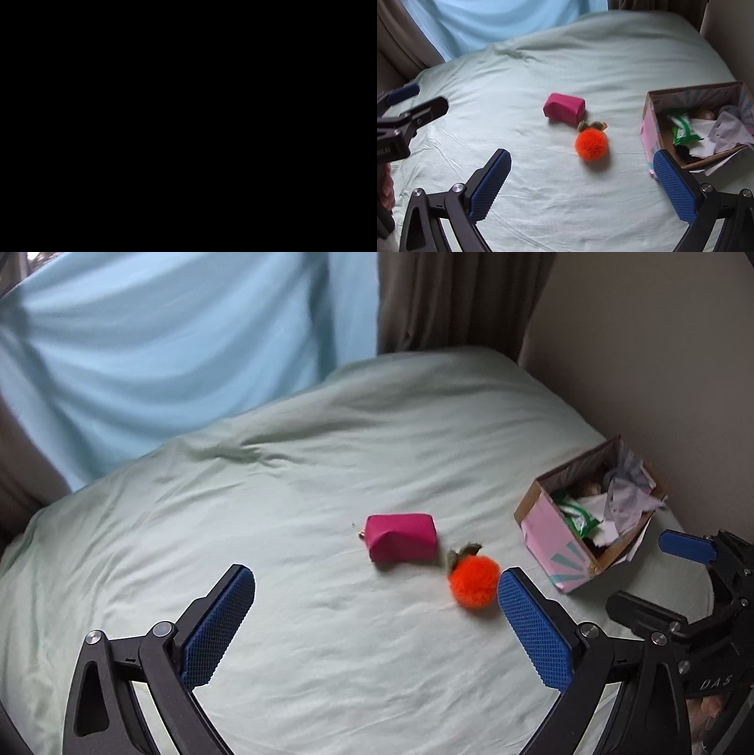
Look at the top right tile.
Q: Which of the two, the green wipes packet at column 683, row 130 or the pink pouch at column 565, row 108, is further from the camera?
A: The pink pouch
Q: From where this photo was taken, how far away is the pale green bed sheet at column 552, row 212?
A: 299 mm
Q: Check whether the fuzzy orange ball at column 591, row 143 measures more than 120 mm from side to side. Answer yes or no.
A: No
